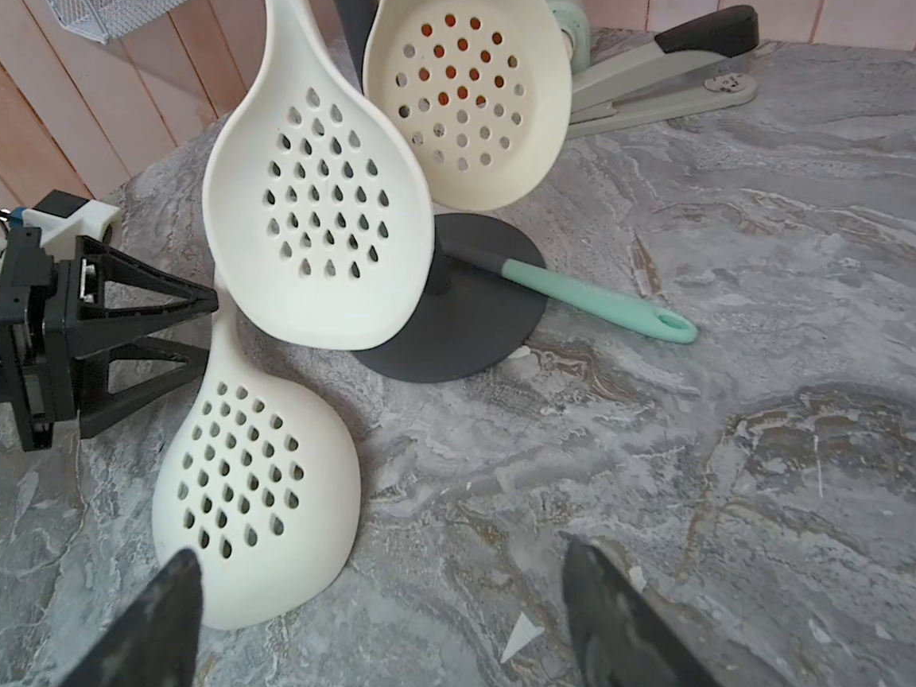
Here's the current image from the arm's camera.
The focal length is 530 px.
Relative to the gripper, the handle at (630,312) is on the right.
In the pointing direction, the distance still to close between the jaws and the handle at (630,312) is 189 millimetres.
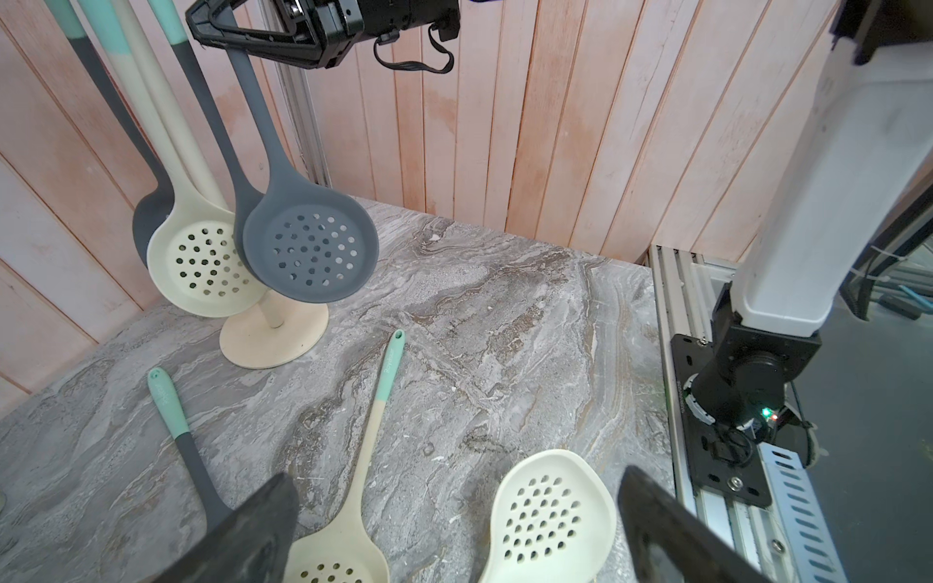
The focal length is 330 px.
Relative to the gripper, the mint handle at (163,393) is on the left.
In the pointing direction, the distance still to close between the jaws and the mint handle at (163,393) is 220 millimetres.
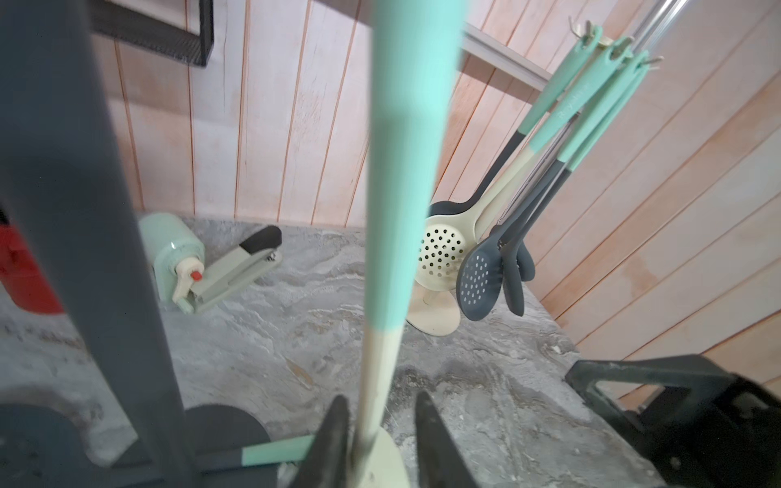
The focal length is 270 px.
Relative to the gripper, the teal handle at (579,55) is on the right.
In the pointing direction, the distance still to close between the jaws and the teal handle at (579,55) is 251 millimetres.
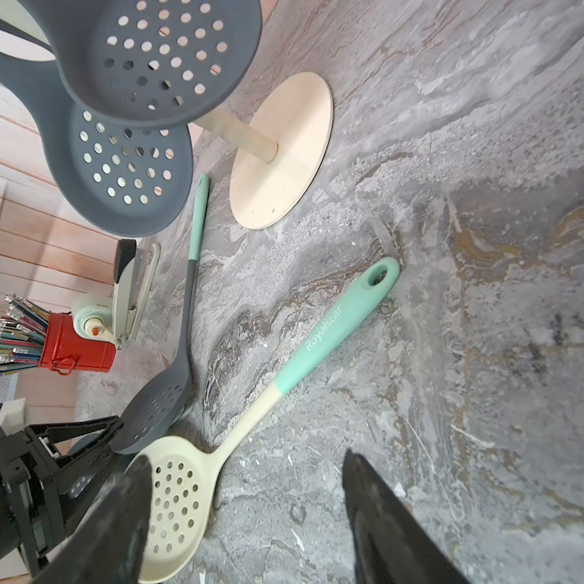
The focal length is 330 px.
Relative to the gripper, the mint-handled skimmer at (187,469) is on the left.
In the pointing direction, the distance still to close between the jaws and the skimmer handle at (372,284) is 113 millimetres.
